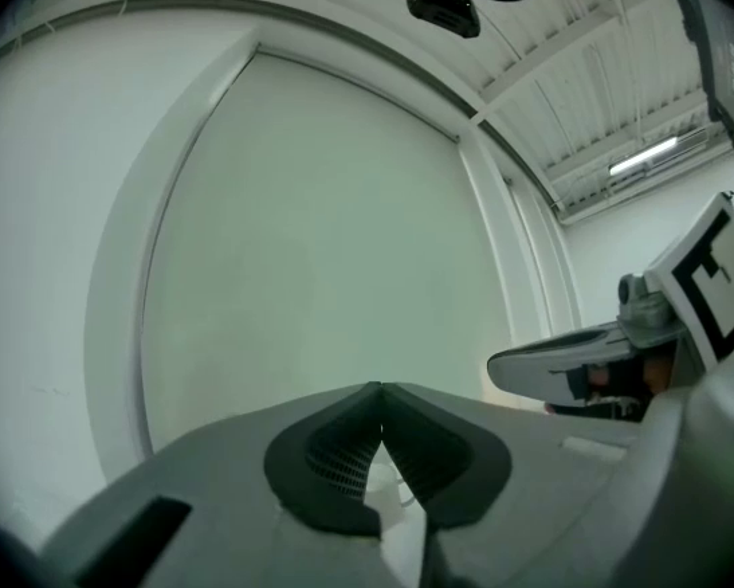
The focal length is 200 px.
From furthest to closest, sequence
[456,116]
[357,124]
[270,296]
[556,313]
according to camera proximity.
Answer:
[556,313], [456,116], [357,124], [270,296]

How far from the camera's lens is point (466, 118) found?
121.3 cm

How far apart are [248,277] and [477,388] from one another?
910 mm

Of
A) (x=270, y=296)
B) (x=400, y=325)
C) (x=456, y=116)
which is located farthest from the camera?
(x=456, y=116)

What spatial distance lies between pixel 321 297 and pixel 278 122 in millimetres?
644

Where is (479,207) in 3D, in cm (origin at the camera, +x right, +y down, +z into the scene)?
(76.0, -58.9, 118.7)

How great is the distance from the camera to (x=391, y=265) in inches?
25.59

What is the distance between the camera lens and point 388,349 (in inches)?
22.47

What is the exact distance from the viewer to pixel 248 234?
1.469 feet

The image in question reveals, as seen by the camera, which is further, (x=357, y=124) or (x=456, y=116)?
(x=456, y=116)

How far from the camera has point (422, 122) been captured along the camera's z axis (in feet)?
3.684

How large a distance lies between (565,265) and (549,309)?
3.551ft

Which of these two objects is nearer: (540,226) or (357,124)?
(357,124)

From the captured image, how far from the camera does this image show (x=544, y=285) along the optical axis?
5.267ft

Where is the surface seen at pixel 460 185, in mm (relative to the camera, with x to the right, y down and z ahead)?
(594, -692, 1116)

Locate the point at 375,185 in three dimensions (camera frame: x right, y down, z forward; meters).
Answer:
(0.027, -0.408, 0.706)

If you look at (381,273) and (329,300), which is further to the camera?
(381,273)

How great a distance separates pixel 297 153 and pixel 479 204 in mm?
1202

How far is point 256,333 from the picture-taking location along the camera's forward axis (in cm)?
41.2

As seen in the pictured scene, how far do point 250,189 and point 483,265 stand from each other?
3.600 ft

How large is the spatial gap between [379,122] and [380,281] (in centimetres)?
87.7

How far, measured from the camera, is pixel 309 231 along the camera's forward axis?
0.531 meters

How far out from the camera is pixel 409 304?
652 millimetres
